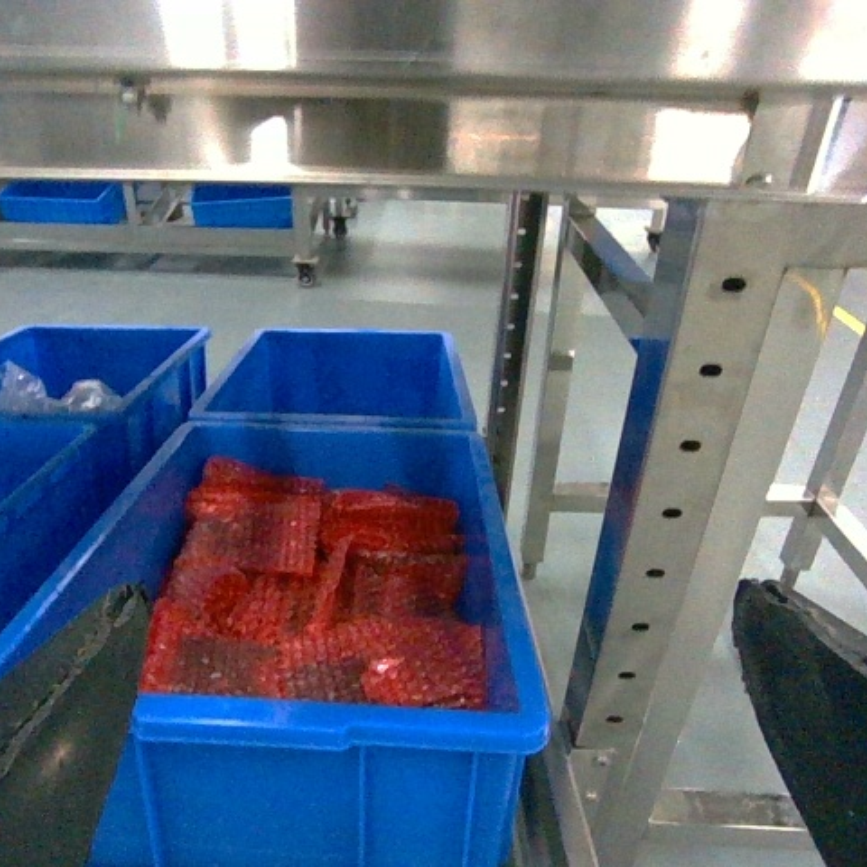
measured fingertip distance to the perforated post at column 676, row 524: 40 centimetres
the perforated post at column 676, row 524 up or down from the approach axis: down
